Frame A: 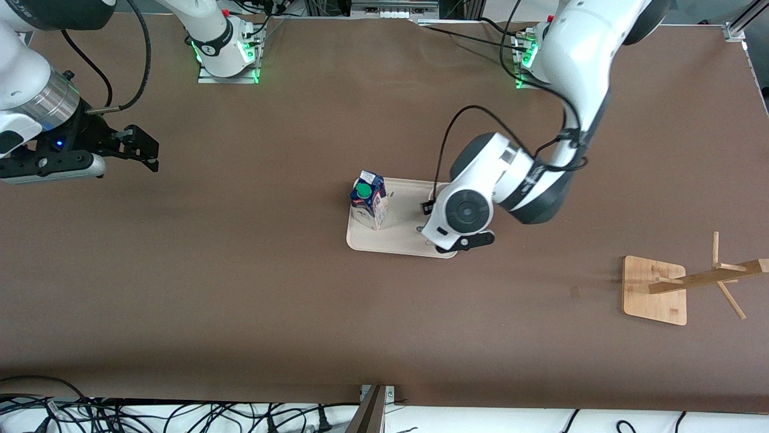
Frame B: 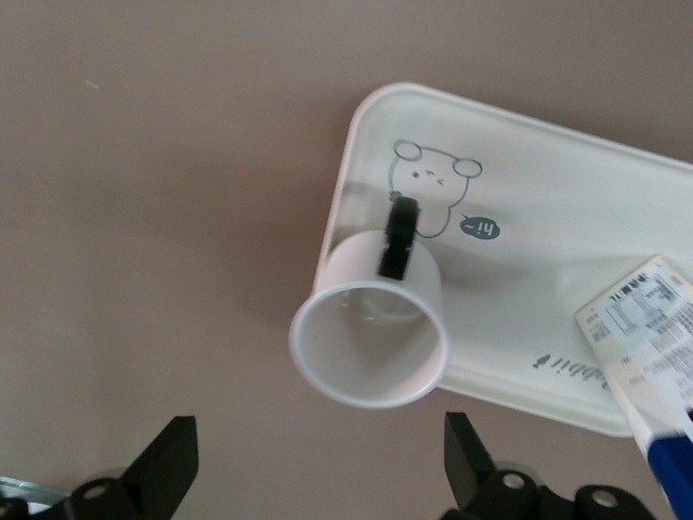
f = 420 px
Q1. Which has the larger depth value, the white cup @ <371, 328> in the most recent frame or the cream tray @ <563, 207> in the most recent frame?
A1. The white cup.

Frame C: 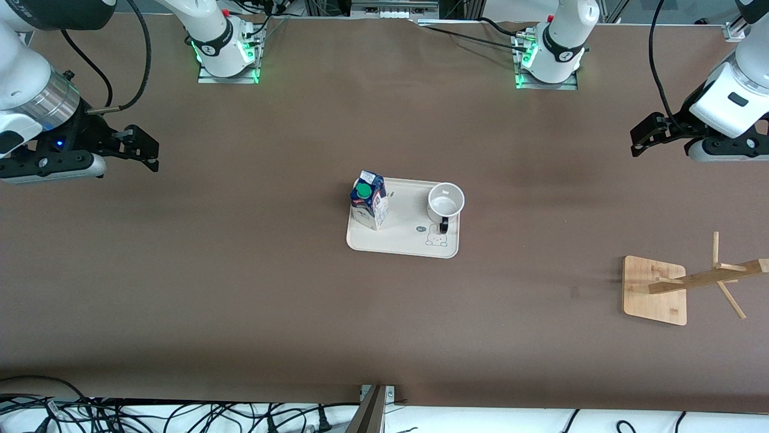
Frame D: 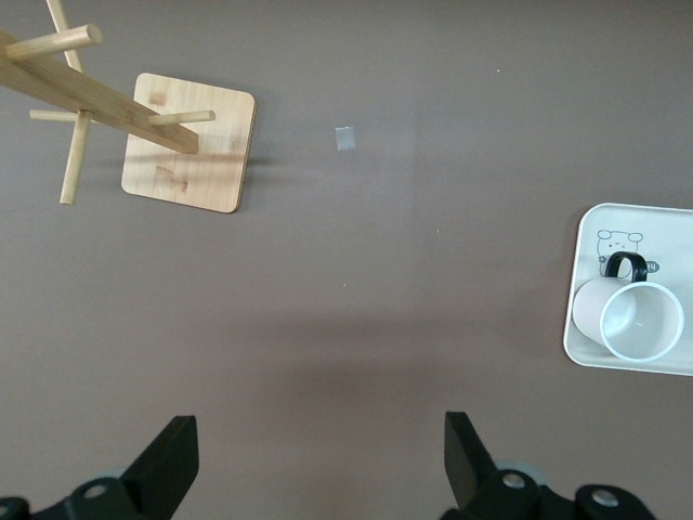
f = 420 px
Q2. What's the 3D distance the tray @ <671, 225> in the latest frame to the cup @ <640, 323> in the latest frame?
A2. 13.5 cm.

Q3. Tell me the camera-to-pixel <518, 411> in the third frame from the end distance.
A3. 37.0 cm.

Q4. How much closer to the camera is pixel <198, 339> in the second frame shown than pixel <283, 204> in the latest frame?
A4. 18.5 cm.

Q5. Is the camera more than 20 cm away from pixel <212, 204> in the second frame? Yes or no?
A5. Yes.

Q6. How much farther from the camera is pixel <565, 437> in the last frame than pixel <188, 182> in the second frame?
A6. 27.0 cm.

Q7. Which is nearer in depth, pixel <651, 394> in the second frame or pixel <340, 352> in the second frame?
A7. Pixel <651, 394> in the second frame.

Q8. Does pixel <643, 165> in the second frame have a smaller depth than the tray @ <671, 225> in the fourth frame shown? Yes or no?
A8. Yes.

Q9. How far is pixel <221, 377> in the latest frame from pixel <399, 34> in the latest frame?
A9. 52.5 cm.

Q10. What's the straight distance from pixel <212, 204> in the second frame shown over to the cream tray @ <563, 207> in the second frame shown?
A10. 25.1 cm.

